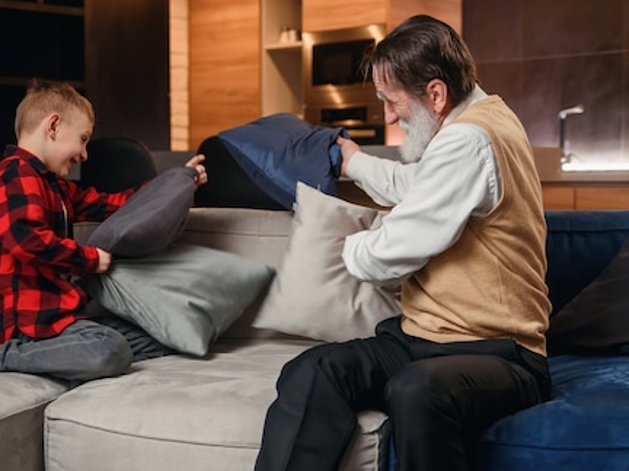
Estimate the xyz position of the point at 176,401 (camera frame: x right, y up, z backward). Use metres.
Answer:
(-0.28, -0.34, -2.17)

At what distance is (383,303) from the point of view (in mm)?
2709

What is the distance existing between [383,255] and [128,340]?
815mm

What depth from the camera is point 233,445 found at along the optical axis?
80.5 inches

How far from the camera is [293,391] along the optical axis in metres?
2.02

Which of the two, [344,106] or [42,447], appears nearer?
[42,447]

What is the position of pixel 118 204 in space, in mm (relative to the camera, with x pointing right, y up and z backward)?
(-543, 87, -2929)

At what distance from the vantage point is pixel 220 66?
25.1 ft

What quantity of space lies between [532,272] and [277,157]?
37.5 inches

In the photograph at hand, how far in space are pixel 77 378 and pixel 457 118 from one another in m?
1.03

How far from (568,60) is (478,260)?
4897mm

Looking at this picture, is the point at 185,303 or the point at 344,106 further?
the point at 344,106

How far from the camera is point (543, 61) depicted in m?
6.83

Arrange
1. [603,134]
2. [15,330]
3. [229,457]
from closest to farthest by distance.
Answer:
[229,457]
[15,330]
[603,134]

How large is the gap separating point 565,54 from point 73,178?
3.16 meters

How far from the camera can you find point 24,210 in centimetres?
247

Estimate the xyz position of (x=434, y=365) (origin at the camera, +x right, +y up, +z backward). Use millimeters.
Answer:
(223, -242, -1988)

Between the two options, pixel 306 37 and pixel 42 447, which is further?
pixel 306 37

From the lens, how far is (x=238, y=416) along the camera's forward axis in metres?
2.09

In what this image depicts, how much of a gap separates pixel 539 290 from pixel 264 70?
541 cm

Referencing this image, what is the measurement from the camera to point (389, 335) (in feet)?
7.58

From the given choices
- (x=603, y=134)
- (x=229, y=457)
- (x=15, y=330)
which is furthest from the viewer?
(x=603, y=134)

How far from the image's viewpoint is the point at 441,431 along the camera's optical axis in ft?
6.25
